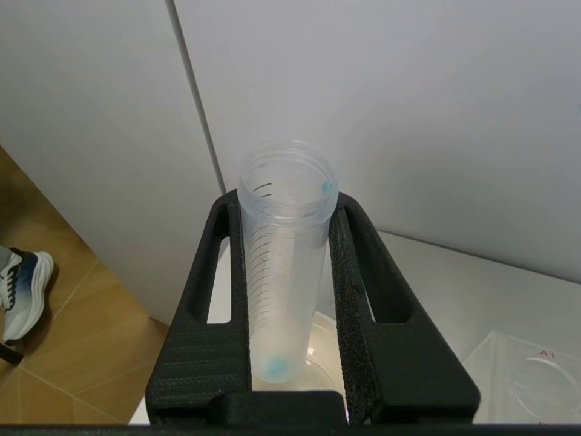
> Quick one: depth of the surface at (74,399)?
Roughly 100.0 cm from the viewpoint.
> Find the distance between the empty tube at (283,267) and the camera.
12.7 cm.
> What depth does the camera see the surface at (506,268) at?
Close to 33.3 cm.
> Say whether the surface at (47,328) sits closer to the lens than the surface at (105,184) does. Yes or no?
No
